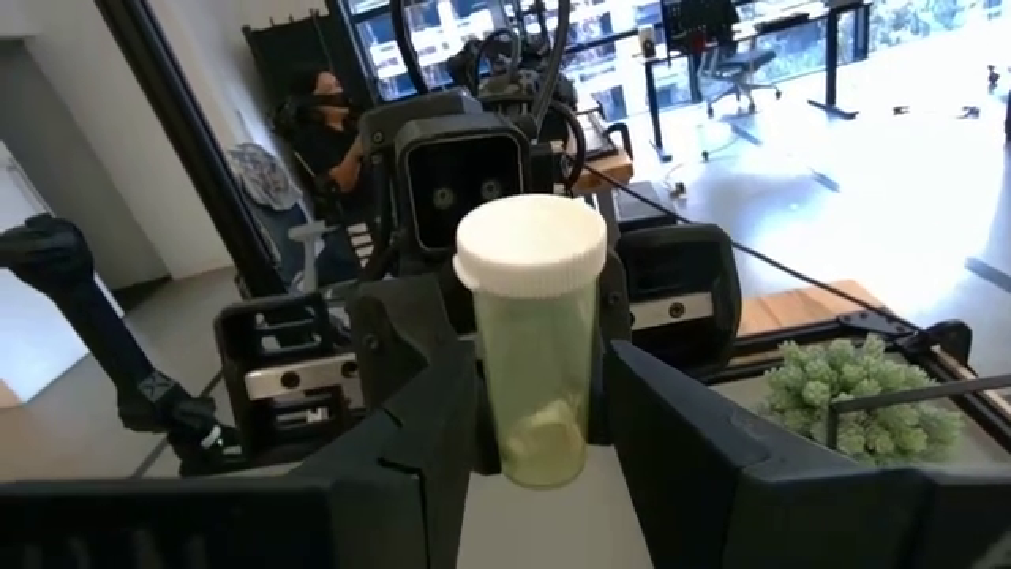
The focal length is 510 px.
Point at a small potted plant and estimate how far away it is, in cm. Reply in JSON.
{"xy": [907, 433], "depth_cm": 40.3}
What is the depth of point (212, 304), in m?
3.639
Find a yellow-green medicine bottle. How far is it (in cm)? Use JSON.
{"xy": [531, 237], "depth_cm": 9.2}
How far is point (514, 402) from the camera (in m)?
0.100
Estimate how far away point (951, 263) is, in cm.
234.2
